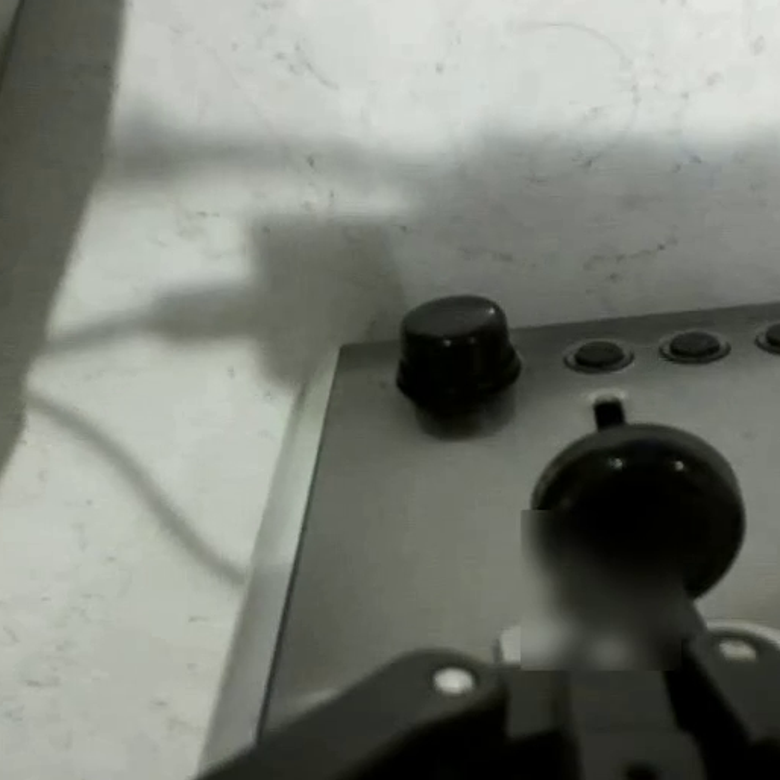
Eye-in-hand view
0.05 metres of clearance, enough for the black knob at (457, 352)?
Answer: Yes.
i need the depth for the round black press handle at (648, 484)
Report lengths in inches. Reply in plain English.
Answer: The distance between the lens and the round black press handle at (648, 484) is 6.6 inches.
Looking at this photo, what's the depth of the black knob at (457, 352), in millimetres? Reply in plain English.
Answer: The camera sees the black knob at (457, 352) at a depth of 250 millimetres.
